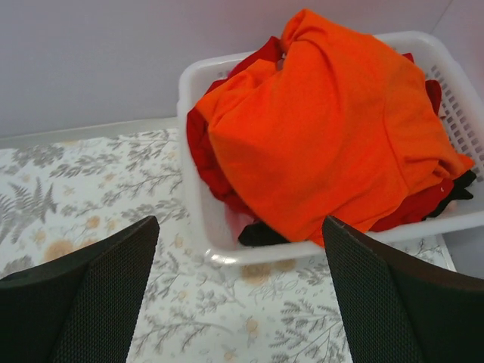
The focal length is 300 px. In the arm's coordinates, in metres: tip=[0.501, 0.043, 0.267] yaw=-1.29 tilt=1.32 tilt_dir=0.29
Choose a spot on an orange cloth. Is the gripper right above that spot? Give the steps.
Orange cloth: pixel (335, 134)
Where the gripper would land: (249, 285)
Offset right in the image ≈ 0.077 m
Offset up in the image ≈ 0.100 m
Image right, in the arm's axes = (cos(yaw), sin(yaw)) = (cos(-1.29), sin(-1.29)) = (0.277, -0.961)
Image up, in the arm's axes = (-sin(yaw), cos(yaw)) = (0.961, 0.277)
Move = offset right × image right + offset up × image up = 0.077 × (0.277, -0.961) + 0.100 × (0.961, 0.277) = (0.117, -0.046) m
Goal = tip + move = (0.501, 0.043) + (0.117, -0.046) = (0.618, -0.003) m
Length of the move = √(0.117² + (-0.046)²) = 0.126 m
Lined up (within 0.02 m)? 0.126 ≥ 0.02, so no
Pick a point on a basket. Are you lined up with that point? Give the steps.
Basket: pixel (463, 107)
Where the gripper would land: (249, 285)
Offset right in the image ≈ 0.258 m
Offset up in the image ≈ 0.187 m
Image right, in the arm's axes = (cos(yaw), sin(yaw)) = (cos(-1.29), sin(-1.29)) = (0.277, -0.961)
Image up, in the arm's axes = (-sin(yaw), cos(yaw)) = (0.961, 0.277)
Move = offset right × image right + offset up × image up = 0.258 × (0.277, -0.961) + 0.187 × (0.961, 0.277) = (0.251, -0.196) m
Goal = tip + move = (0.501, 0.043) + (0.251, -0.196) = (0.752, -0.153) m
Length of the move = √(0.251² + (-0.196)²) = 0.318 m
Lined up (within 0.02 m)? 0.318 ≥ 0.02, so no
